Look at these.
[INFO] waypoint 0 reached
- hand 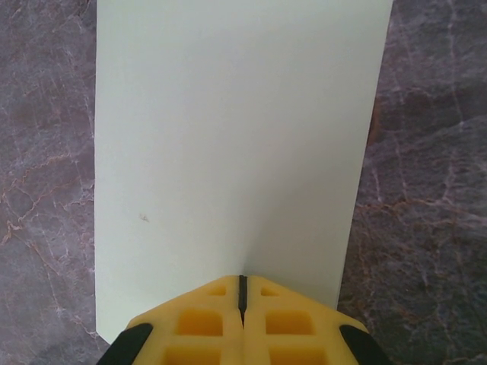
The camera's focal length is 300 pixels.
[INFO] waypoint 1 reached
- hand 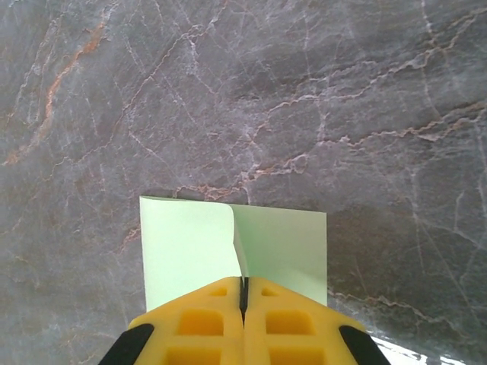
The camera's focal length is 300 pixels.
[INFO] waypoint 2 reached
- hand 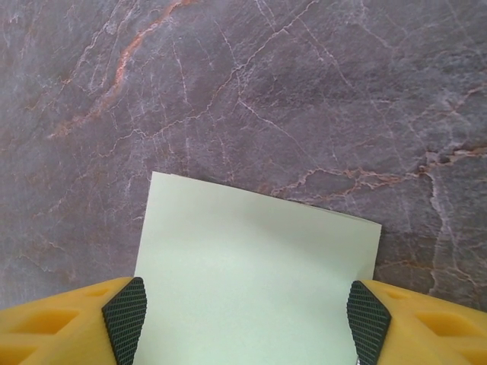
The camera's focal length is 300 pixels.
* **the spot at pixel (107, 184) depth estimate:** 6.8 inches
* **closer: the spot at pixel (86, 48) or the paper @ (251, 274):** The paper @ (251, 274)
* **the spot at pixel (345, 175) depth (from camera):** 3.8 inches
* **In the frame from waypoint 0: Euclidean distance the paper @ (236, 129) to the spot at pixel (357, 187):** 1.5 inches
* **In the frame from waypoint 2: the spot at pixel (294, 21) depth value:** 4.1 inches
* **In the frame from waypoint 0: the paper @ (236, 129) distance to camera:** 3.4 inches
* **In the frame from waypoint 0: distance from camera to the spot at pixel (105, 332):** 5.1 inches
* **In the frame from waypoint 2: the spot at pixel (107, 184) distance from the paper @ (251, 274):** 4.2 inches
